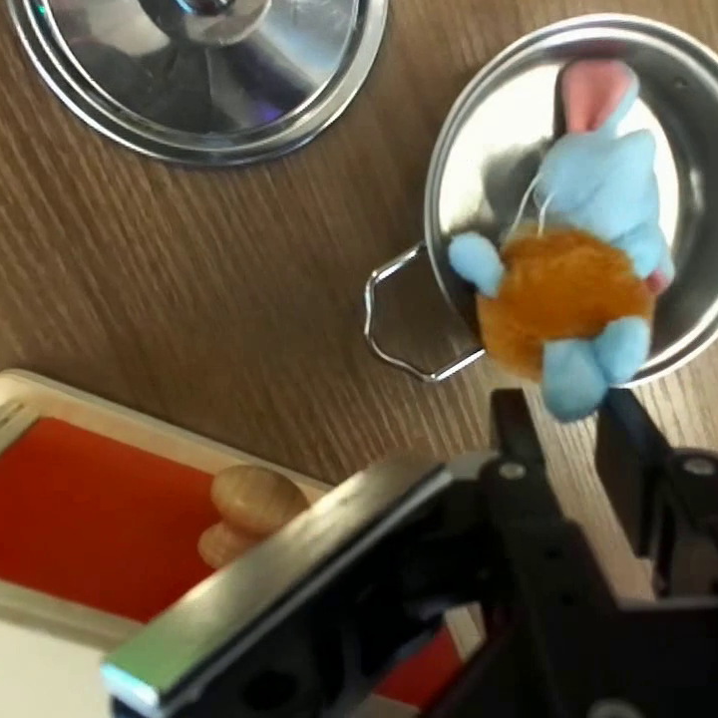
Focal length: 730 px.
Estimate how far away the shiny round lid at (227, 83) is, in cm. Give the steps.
Real span ≈ 8.4 cm
Edge pixels: (46, 83), (362, 83)
Span in the image = 362 - 46 = 316 px
Depth = focal length × real span / span in the image = 730 × 8.4 / 316 = 19.4 cm
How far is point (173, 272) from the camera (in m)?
0.212
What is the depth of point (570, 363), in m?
0.173
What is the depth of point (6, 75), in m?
0.195
